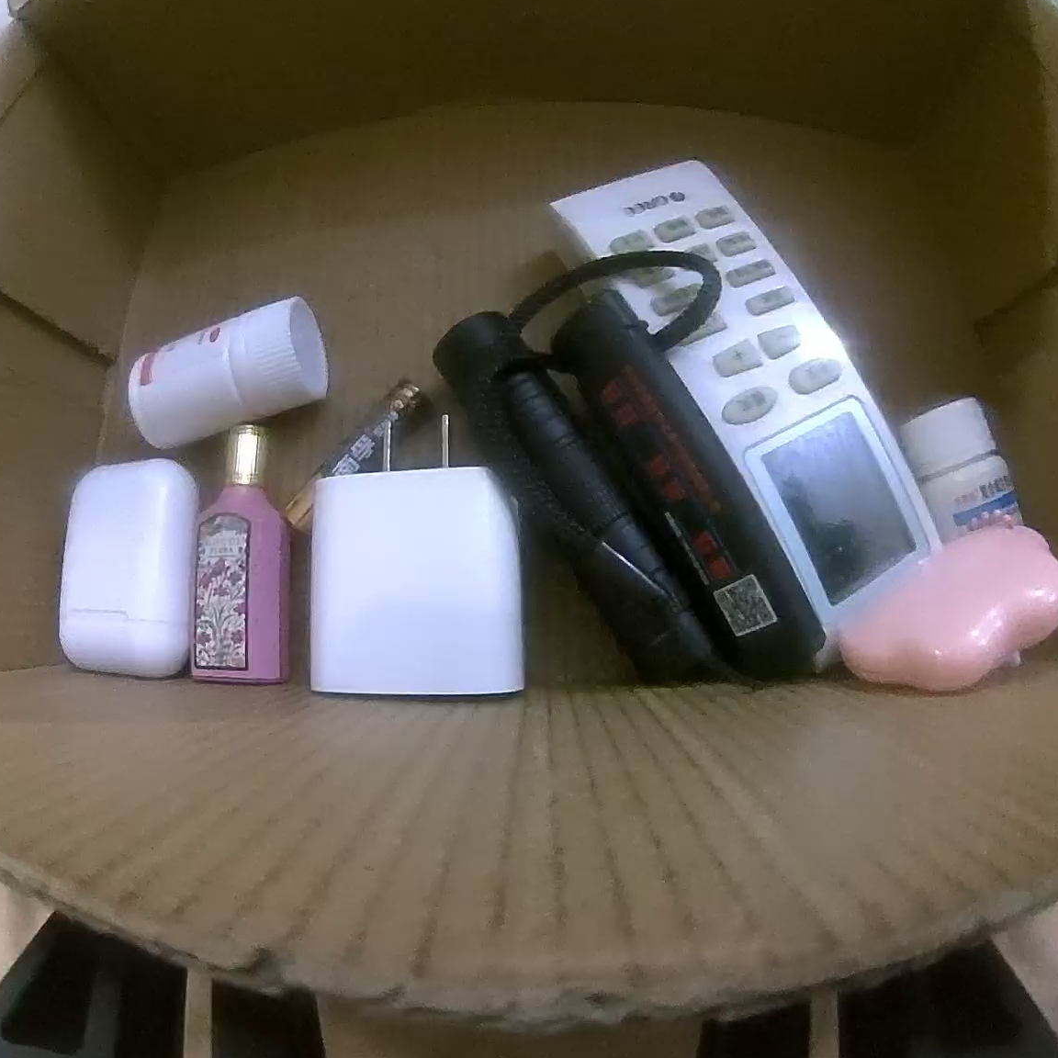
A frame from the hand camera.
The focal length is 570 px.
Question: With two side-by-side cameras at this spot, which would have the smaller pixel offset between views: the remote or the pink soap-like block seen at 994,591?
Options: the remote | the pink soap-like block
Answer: the remote

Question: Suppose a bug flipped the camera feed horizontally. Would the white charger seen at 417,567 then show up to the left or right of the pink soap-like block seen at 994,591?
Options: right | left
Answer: right

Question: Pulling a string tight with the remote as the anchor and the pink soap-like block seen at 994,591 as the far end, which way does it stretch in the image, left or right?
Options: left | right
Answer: right

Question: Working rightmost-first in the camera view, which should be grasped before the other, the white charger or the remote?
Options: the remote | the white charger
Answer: the remote

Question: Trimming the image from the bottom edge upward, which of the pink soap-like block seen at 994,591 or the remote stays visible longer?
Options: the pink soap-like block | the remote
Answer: the remote

